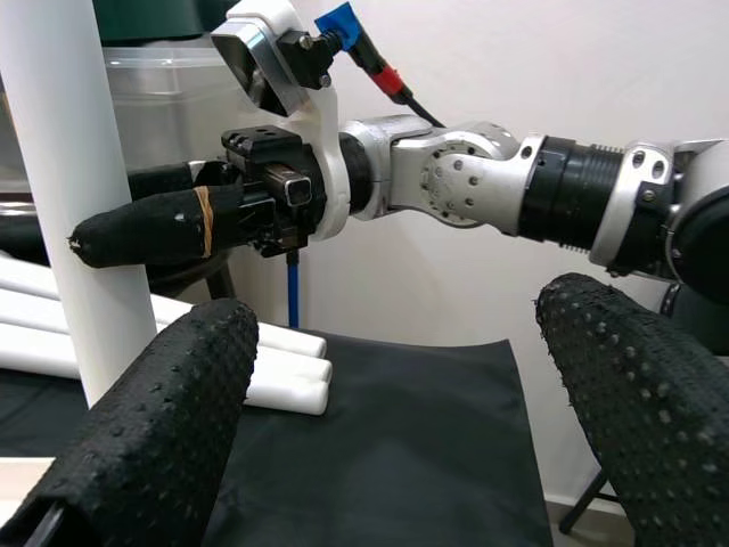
[INFO] nearest to cam (the point at (262,228)|the point at (650,456)): the point at (650,456)
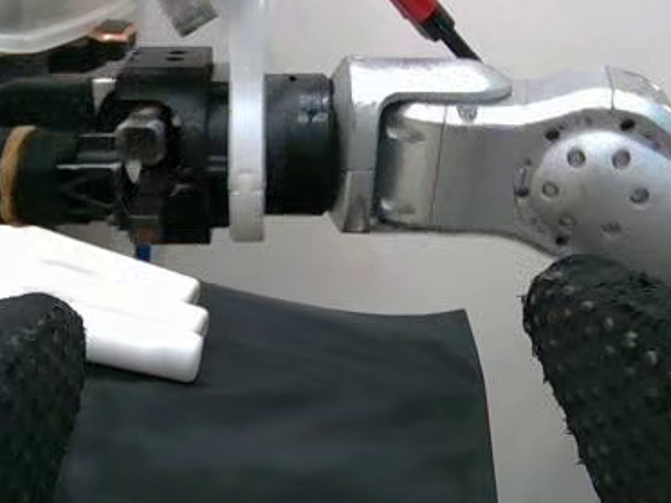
[INFO] nearest to cam (the point at (520,92)|the point at (457,330)): the point at (520,92)
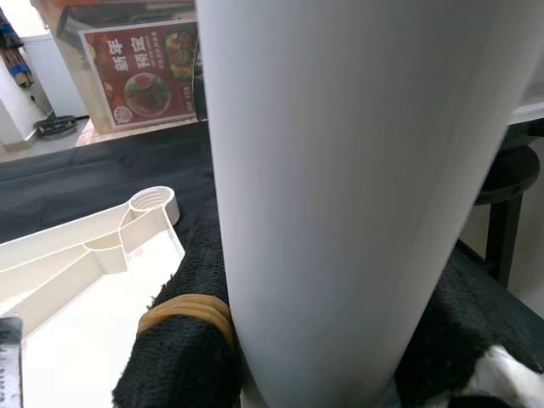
[INFO] nearest to cam (the point at (398,343)|the point at (505,269)): the point at (398,343)
